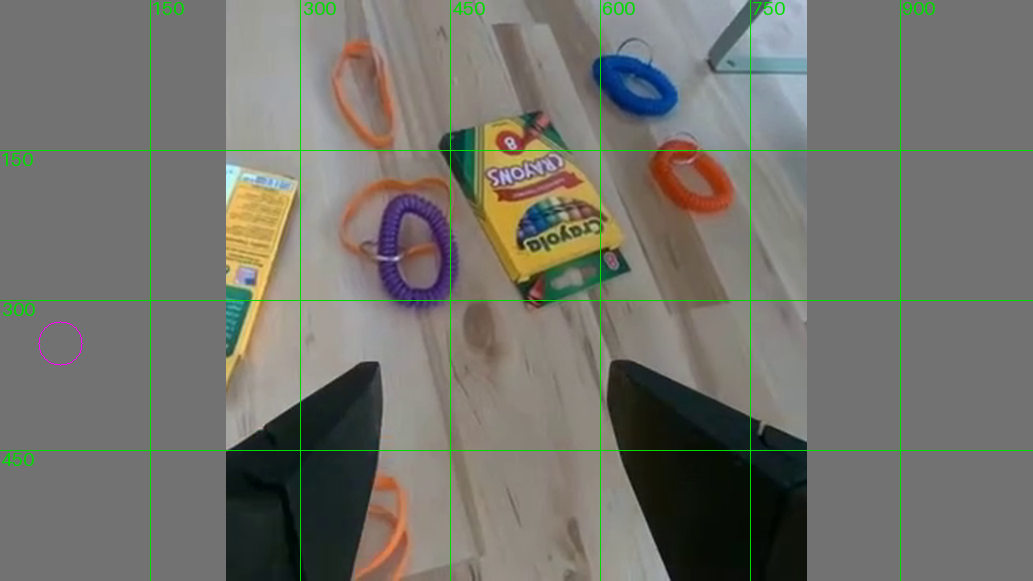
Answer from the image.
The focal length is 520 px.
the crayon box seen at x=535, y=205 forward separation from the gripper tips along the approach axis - 19 cm
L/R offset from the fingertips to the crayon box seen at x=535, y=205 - right by 3 cm
